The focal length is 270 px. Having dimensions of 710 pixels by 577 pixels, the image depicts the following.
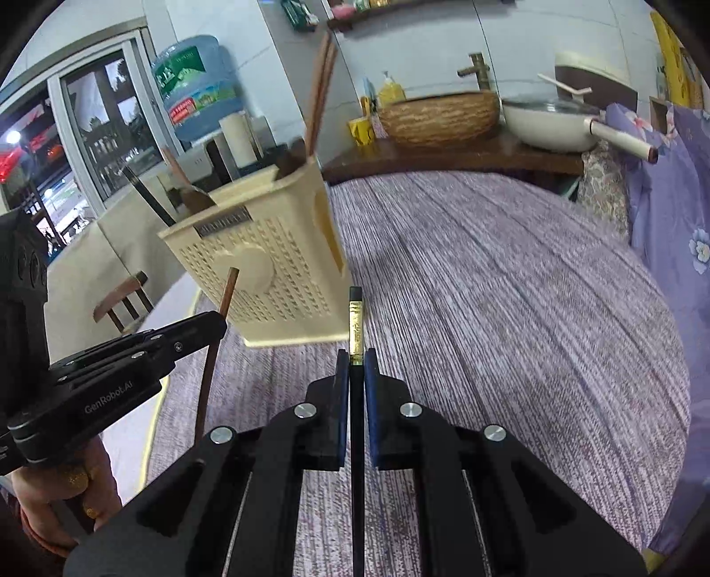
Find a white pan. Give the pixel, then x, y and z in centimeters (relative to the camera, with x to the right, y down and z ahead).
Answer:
[550,124], at (43.1, -35.9, 39.8)

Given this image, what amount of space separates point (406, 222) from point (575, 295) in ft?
0.827

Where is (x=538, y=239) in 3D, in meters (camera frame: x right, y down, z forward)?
(0.222, -0.058, 0.270)

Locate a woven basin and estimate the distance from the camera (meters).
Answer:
(439,117), 0.558 meters

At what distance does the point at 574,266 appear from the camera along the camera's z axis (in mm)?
221

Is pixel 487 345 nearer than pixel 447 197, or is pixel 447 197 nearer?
pixel 487 345

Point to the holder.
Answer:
(266,270)

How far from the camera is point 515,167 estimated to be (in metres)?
0.514

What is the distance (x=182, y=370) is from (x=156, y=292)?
0.770 metres

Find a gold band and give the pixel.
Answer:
(355, 323)

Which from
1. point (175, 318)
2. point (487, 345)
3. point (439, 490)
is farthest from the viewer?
point (175, 318)

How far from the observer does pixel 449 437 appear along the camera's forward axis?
2.59 inches

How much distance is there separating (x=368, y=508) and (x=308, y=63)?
1105 millimetres

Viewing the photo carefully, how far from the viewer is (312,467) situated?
0.214 ft

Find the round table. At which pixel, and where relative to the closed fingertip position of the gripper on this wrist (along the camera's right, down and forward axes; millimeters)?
[510,288], offset (150, -36, 104)

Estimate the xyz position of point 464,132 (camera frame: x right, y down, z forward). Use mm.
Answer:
(284, -401, 581)

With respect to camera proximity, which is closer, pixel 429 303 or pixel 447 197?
pixel 429 303

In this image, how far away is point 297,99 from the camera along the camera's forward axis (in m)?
0.715

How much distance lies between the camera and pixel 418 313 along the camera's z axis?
247 mm

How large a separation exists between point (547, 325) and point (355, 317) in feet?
0.572

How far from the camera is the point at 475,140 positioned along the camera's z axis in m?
0.613

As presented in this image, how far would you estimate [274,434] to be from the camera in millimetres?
67
